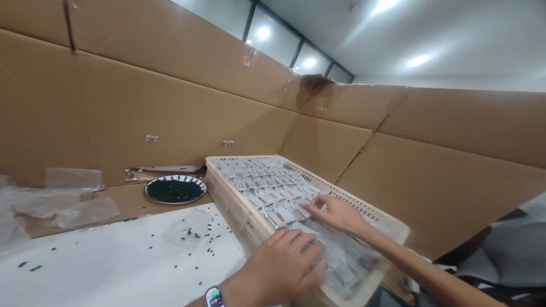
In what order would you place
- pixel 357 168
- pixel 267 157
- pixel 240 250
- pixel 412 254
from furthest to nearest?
pixel 267 157
pixel 357 168
pixel 240 250
pixel 412 254

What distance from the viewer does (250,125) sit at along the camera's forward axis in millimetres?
669

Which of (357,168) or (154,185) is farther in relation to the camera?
(357,168)

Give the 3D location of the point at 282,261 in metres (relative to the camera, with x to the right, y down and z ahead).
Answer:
(0.014, 0.227, 0.246)

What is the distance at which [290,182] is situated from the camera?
0.624 m

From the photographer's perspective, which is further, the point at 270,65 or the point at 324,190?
the point at 324,190

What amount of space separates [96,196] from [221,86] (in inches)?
21.95

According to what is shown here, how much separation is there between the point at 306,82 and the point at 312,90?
53 mm

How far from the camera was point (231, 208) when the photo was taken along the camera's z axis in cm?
45.7

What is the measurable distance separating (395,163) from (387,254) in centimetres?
40.6

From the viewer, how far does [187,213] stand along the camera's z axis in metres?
0.435

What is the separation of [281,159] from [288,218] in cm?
49.2

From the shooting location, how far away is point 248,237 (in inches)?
15.77

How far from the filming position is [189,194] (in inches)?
19.69

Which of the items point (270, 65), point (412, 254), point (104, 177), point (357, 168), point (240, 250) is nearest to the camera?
point (412, 254)

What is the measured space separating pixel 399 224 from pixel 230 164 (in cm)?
60.7

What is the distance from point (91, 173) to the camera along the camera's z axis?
15.39 inches

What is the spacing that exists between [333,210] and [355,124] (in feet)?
1.479

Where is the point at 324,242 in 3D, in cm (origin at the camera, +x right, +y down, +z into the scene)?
(10.9, 25.2, 34.0)

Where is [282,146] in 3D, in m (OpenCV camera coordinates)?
(0.048, -0.046, 0.860)

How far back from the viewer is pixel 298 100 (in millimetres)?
747

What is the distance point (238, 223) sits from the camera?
0.443 m
